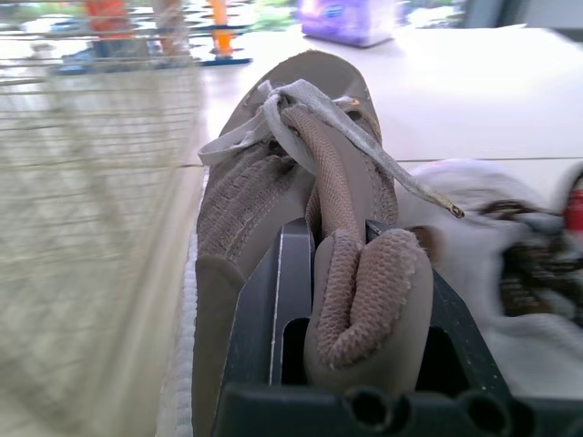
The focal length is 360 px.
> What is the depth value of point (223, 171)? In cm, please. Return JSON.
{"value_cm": 14.6}
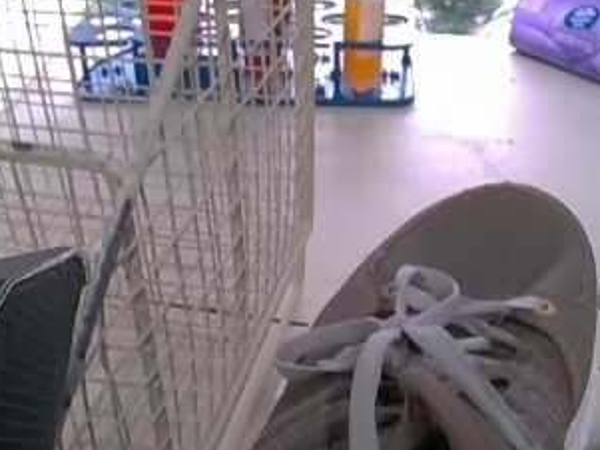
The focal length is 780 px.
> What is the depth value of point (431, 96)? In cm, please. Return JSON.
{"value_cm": 58.9}
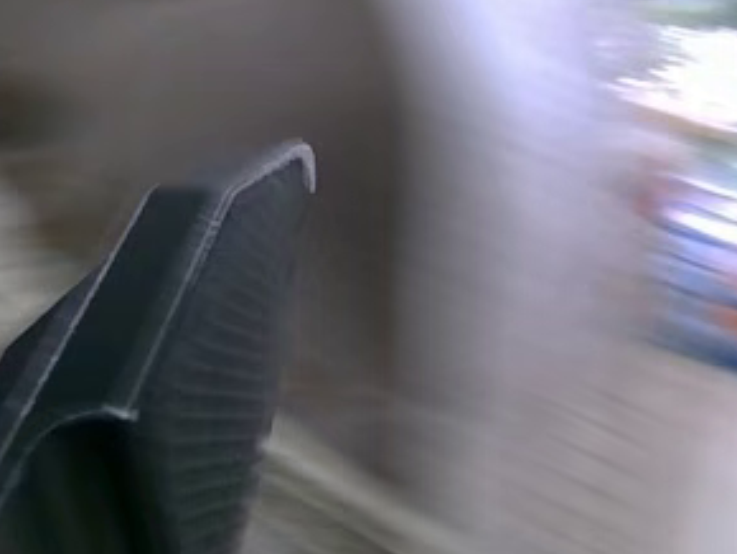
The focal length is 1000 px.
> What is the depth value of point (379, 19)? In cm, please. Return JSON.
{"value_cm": 20.4}
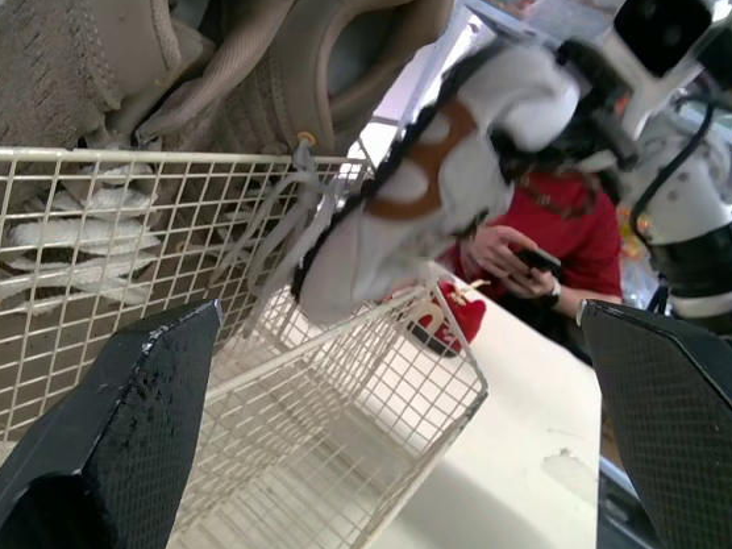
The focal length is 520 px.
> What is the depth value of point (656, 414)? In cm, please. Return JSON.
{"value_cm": 7.8}
